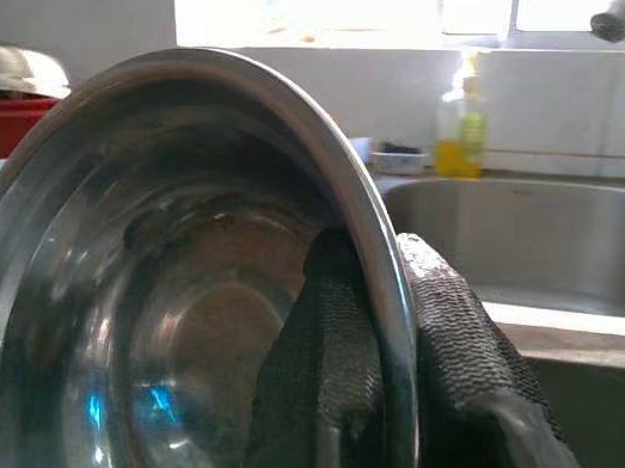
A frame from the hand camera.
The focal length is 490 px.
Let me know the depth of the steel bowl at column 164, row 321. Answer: The steel bowl at column 164, row 321 sits about 152 mm away.
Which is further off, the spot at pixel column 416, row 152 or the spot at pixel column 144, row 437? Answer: The spot at pixel column 416, row 152 is farther.
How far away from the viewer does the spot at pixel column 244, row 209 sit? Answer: Roughly 140 mm from the viewpoint.
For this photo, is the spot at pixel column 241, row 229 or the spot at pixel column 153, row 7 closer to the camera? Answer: The spot at pixel column 241, row 229, I think.
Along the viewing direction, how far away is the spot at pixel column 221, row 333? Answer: Estimated at 144 mm.
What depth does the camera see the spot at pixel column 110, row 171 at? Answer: Maybe 138 mm.
